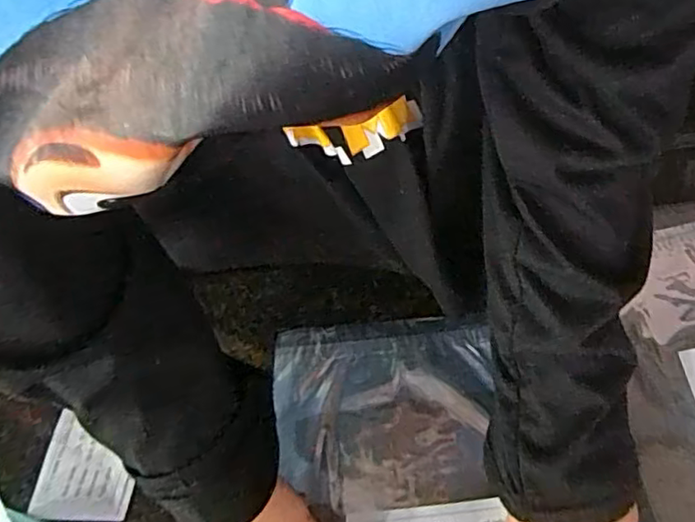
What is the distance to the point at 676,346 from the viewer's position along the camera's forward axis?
38.5 centimetres

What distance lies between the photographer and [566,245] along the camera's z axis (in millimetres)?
270

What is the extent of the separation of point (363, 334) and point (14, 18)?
317 mm

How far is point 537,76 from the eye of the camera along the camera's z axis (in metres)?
0.24

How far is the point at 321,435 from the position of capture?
0.42 m

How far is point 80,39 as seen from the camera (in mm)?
162

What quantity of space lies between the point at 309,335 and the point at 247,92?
1.046 feet

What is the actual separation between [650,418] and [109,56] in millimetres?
366

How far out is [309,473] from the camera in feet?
1.34

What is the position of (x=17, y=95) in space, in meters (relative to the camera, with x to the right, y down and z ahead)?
(-0.089, -0.048, 0.180)

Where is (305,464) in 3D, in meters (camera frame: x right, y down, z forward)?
(-0.021, 0.125, 0.411)

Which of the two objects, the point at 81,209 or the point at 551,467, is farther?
the point at 551,467

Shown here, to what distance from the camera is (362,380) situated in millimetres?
427

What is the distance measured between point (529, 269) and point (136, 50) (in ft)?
0.67

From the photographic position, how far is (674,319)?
1.286 ft

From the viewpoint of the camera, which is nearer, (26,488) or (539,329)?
(539,329)

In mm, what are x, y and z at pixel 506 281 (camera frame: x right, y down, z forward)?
(85, 10, 305)

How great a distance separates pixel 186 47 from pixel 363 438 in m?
0.32

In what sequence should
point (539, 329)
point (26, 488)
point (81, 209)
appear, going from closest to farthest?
point (81, 209) → point (539, 329) → point (26, 488)

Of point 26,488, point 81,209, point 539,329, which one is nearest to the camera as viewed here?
point 81,209

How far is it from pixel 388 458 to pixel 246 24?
0.33 m

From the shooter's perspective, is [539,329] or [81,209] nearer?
[81,209]

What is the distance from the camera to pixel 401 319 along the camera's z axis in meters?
0.44
